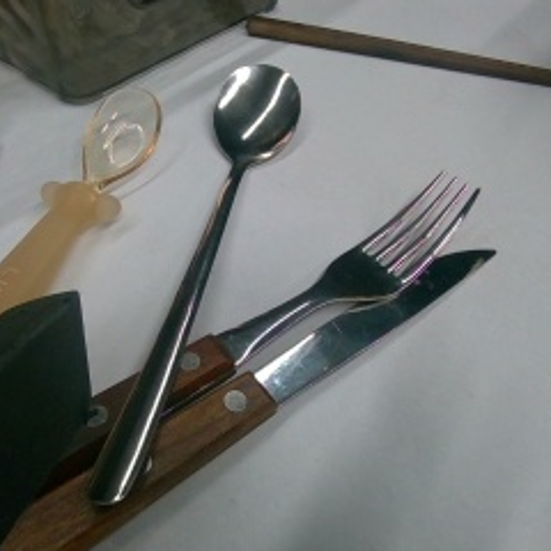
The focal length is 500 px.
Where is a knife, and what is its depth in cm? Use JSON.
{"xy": [63, 522], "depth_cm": 10.3}
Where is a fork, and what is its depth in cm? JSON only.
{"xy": [366, 276], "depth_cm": 16.8}
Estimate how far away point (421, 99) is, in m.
0.250
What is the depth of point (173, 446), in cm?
11.8
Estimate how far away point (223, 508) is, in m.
0.121
